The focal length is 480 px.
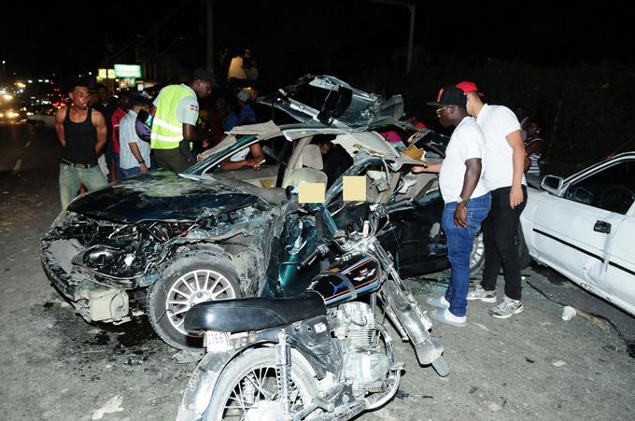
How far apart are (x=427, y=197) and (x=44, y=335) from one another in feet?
12.4

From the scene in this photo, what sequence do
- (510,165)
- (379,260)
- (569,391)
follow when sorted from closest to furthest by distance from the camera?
(379,260) < (569,391) < (510,165)

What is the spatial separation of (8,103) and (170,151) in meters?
29.4

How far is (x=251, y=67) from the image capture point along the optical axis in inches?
1187

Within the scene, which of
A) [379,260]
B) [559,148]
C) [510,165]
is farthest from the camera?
[559,148]

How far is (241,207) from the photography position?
159 inches

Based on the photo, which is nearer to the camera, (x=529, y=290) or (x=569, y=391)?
(x=569, y=391)

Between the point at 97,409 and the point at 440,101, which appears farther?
the point at 440,101

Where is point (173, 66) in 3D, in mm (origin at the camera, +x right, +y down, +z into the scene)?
(-11598, -11560, 38688)

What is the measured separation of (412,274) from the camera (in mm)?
4875

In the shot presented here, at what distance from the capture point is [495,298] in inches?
198

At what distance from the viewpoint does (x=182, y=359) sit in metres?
3.72

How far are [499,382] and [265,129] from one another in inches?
121

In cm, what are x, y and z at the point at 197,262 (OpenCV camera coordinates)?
(-96, 42, 384)

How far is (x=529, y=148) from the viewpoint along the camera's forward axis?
302 inches

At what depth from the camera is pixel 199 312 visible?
2285 mm

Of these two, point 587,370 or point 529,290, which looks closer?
point 587,370

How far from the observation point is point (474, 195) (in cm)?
415

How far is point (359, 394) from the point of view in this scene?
2719mm

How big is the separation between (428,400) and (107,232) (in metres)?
2.92

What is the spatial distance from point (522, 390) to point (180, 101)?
14.8 ft

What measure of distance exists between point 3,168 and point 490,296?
38.8ft

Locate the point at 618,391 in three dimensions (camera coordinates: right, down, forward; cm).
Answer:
(222, 133, 354)
